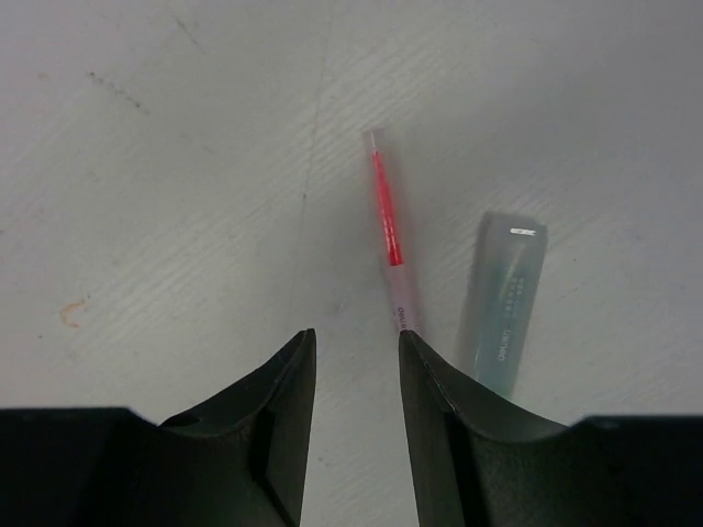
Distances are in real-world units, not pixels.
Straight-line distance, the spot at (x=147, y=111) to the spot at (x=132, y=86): 1 cm.
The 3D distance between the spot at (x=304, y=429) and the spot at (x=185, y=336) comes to 10 cm.
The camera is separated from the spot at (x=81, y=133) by 18 cm.
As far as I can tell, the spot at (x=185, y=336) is 20 cm from the camera.
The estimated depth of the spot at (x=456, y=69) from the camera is 16 cm.
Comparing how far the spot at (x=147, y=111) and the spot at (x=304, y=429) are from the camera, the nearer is the spot at (x=304, y=429).
